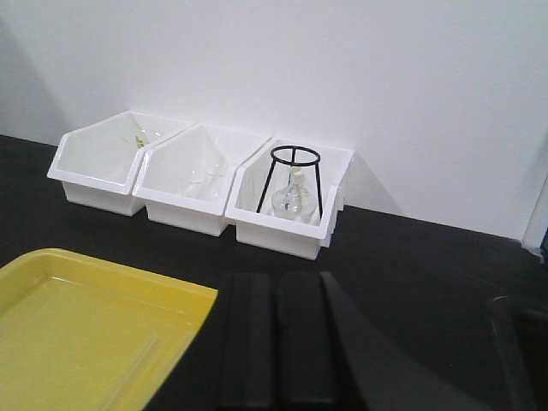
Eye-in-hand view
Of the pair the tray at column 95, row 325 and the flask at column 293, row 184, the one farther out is the flask.
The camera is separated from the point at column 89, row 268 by fifty-four centimetres.
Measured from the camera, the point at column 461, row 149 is seventy-one centimetres away.
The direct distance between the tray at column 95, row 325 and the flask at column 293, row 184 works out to thirty-five centimetres.
